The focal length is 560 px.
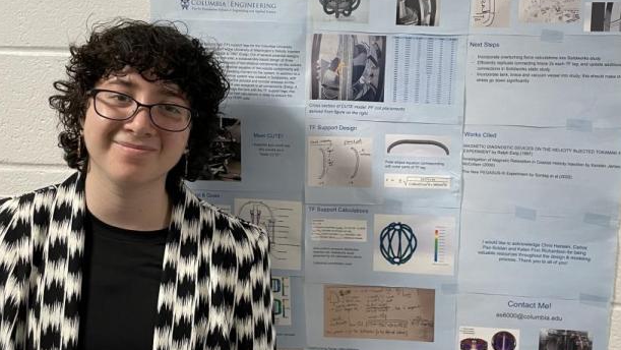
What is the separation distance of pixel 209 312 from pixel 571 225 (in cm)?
78

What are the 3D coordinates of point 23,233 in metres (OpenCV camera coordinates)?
(-0.51, 0.10, 1.01)

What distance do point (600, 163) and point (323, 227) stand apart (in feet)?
1.98

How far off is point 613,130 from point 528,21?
0.29 meters

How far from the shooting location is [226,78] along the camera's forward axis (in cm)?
118

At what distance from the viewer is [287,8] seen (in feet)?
3.88

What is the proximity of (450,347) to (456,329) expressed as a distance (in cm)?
5

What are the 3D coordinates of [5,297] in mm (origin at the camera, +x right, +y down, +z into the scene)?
(-535, 215, 994)

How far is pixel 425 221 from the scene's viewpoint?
1232 millimetres

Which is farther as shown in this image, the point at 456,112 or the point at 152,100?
the point at 456,112

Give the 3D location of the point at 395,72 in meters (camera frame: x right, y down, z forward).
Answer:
(0.18, -0.22, 1.19)

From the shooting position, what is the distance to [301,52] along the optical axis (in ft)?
3.92

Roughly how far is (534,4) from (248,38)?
1.97 ft

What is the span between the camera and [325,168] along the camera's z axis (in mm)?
1227

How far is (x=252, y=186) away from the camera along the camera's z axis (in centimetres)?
125

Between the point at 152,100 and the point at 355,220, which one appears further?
the point at 355,220

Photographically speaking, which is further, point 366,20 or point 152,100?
point 366,20

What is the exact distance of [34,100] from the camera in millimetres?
1258

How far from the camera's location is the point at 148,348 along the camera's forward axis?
3.26ft

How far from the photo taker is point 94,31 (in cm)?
117

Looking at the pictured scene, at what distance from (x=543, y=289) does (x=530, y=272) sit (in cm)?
5
